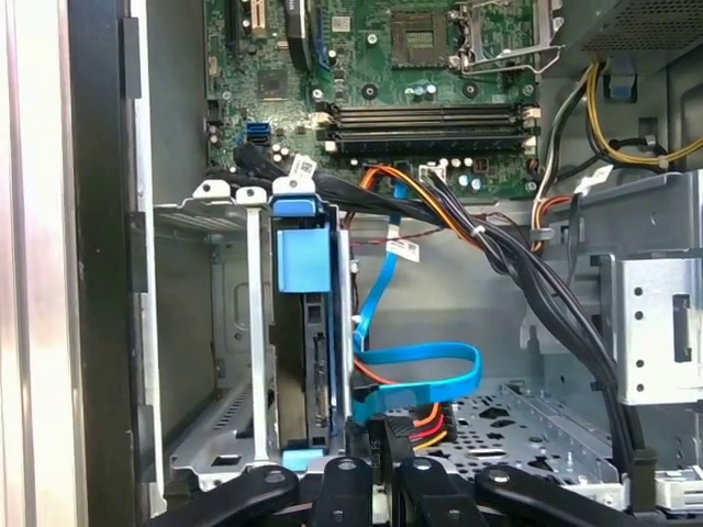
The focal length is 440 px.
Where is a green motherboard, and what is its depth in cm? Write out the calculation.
Pixel: (367, 66)
Edges: (209, 99), (534, 99)
Size in pixels = 534 - 209 = 325 px
Physical size ≈ 23.9 cm
Distance = focal length × physical size / size in pixels = 440 × 23.9 / 325 = 32.4 cm
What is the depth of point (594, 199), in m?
0.25
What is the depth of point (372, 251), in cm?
33.6
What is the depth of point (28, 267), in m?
0.34
